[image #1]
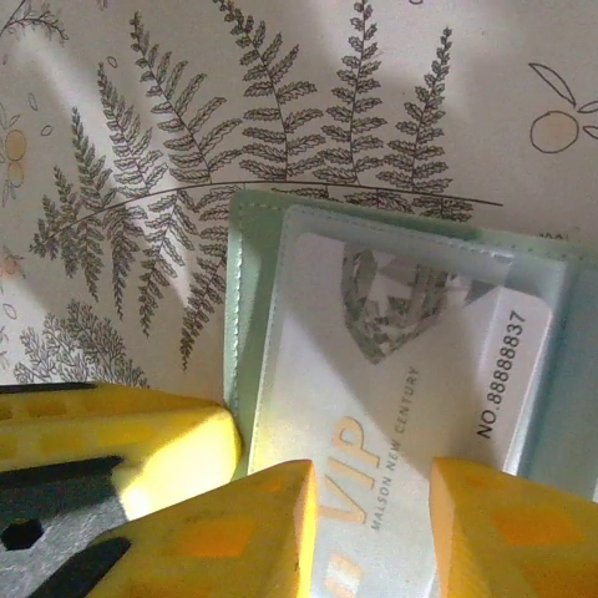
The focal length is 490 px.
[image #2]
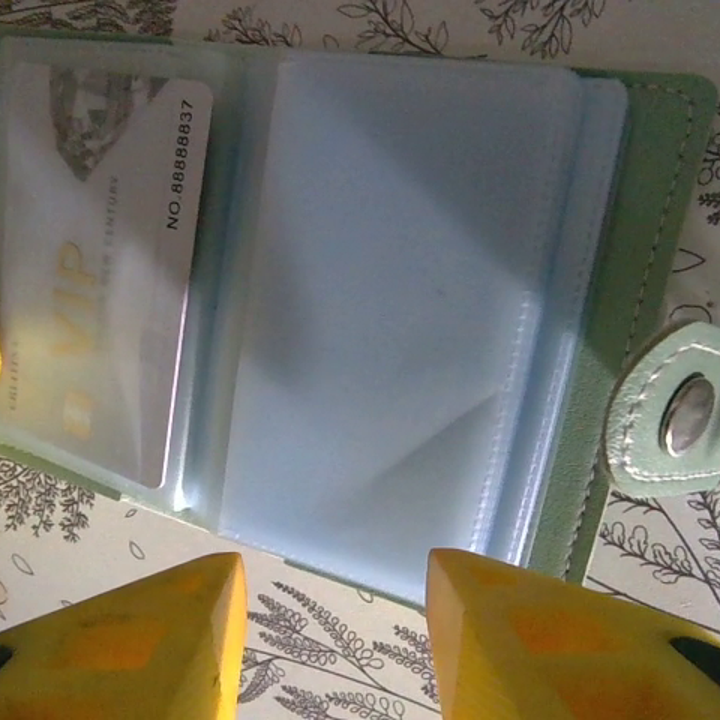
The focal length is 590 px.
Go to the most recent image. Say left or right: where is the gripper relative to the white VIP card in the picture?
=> right
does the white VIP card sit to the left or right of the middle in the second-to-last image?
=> right
